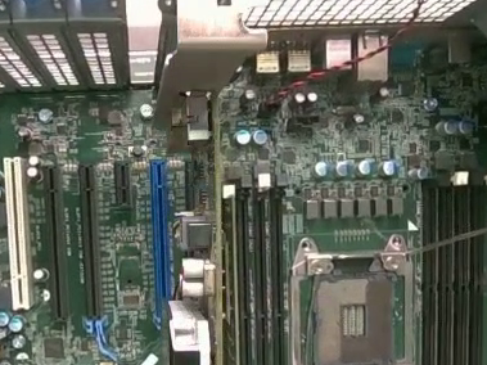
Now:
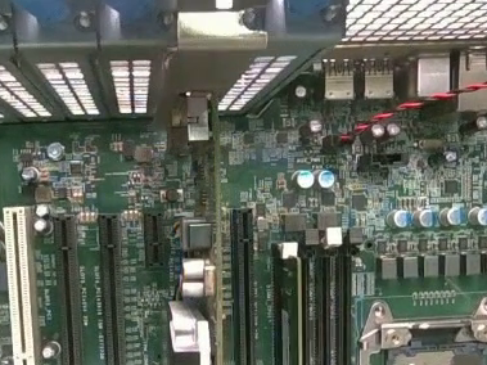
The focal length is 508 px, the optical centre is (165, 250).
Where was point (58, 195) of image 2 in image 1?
[47, 151]
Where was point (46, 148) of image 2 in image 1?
[38, 113]
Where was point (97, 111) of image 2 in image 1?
[76, 81]
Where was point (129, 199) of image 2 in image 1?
[103, 154]
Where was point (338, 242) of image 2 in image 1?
[267, 185]
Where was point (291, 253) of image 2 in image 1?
[229, 194]
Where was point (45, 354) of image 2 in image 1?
[36, 276]
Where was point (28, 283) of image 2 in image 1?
[23, 218]
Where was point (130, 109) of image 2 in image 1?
[102, 80]
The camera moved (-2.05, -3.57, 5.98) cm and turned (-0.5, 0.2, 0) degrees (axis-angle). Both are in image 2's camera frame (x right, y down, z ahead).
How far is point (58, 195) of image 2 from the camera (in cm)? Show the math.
Match in image 1: (47, 151)
Lens distortion: small
With the camera's turn undone = (47, 151) rotated by (0.5, -0.2, 0) degrees = (45, 146)
Parallax in y = 146 − 195 = -49 px
Pixels from centre = 146 − 250 = -104 px
Depth = (focal length × move down − pixels from centre × move ahead) / parallax = (508 × (-3.57) − (-104) × 5.98) / (-49) = (-1813.56 − (-621.92)) / (-49) = -1191.64 / (-49) = 24.3 cm
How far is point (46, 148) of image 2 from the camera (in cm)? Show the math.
Match in image 1: (38, 113)
Lens distortion: small
With the camera's turn undone = (38, 113) rotated by (0.5, -0.2, 0) degrees = (36, 108)
Parallax in y = 108 − 148 = -40 px
Pixels from centre = 108 − 250 = -142 px
Depth = (focal length × move down − pixels from centre × move ahead) / parallax = (508 × (-3.57) − (-142) × 5.98) / (-40) = (-1813.56 − (-849.16)) / (-40) = -964.4 / (-40) = 24.1 cm
